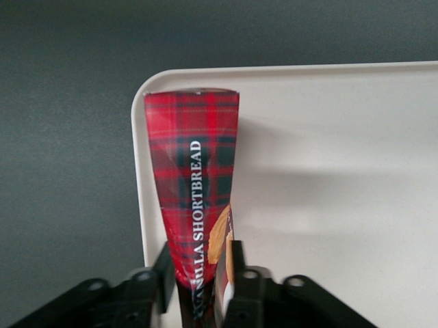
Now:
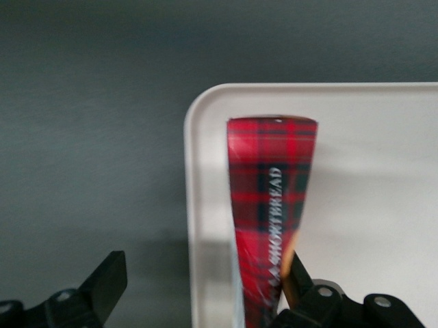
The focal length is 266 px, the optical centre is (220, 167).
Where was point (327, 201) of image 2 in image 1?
[283, 187]
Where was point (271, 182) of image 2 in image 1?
[191, 156]
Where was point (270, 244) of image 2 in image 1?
[193, 221]
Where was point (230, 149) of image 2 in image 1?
[148, 124]
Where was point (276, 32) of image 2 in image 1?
[222, 17]
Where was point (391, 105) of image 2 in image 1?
[342, 88]
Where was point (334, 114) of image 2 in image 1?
[285, 98]
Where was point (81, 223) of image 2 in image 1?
[27, 220]
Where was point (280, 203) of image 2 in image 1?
[200, 177]
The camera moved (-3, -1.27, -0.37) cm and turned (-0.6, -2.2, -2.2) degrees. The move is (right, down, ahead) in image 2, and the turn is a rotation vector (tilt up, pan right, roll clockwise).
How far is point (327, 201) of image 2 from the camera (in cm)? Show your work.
Same point in image 1: (283, 187)
Lens distortion: small
Corrected for the turn = (283, 187) rotated by (0.6, 2.2, 2.2) degrees = (293, 187)
Shift in x = 293 - 327 = -34 px
Pixels from centre = 293 - 220 = 73 px
Depth = (focal length * move right - pixels from centre * move ahead) / shift = (266 * (-3) - 73 * (-0.37)) / (-34) = (-798 - (-27.01)) / (-34) = -770.99 / (-34) = 22.7 cm
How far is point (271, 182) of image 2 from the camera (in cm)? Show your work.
Same point in image 1: (191, 156)
Lens distortion: small
Corrected for the turn = (191, 156) rotated by (0.6, 2.2, 2.2) degrees = (202, 152)
Shift in x = 202 - 271 = -69 px
Pixels from centre = 202 - 220 = -18 px
Depth = (focal length * move right - pixels from centre * move ahead) / shift = (266 * (-3) - (-18) * (-0.37)) / (-69) = (-798 - 6.66) / (-69) = -804.66 / (-69) = 11.7 cm
